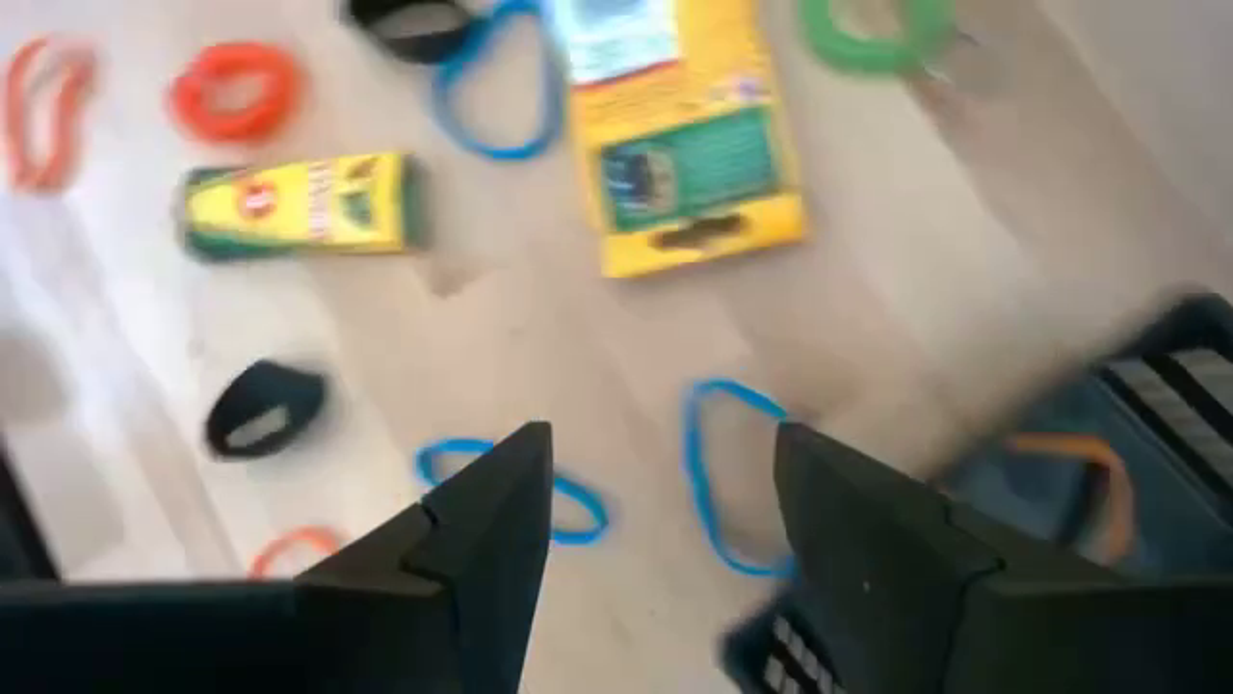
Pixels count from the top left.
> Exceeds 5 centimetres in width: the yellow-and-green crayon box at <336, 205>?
No.
